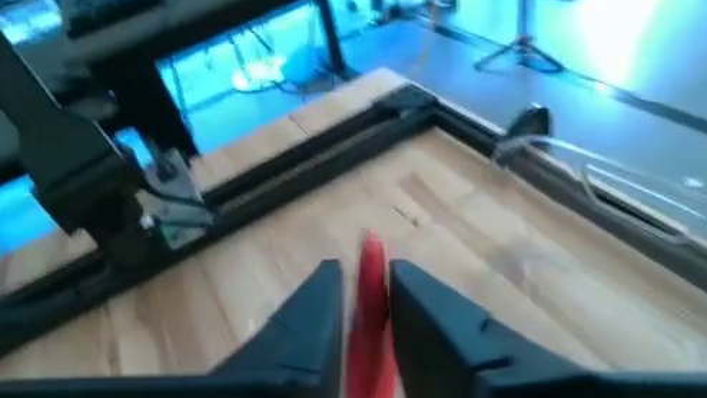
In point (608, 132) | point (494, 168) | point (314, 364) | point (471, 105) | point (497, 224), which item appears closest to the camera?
point (314, 364)

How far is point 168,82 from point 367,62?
7.053ft

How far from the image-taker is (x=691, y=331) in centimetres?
32.2

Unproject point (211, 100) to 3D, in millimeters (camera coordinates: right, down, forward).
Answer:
(-851, -584, 2735)

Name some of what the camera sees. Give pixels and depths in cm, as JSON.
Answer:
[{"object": "slim red pepper", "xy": [367, 317], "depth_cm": 10.5}]

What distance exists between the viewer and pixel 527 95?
2.148 meters

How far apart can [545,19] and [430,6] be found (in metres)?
0.823

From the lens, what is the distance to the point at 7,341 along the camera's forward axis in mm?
426

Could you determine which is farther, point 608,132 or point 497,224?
point 608,132

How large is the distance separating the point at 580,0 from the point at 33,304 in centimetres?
307.3

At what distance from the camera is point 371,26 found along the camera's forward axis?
3151 millimetres

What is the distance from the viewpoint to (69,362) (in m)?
0.412

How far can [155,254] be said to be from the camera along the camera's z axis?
18.46 inches

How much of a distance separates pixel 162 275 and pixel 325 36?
2488 mm

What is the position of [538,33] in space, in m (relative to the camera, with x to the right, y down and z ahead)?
(0.999, -0.895, 2.565)

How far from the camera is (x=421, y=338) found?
80 millimetres

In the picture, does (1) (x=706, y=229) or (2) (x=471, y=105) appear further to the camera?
(2) (x=471, y=105)

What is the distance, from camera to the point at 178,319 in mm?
424
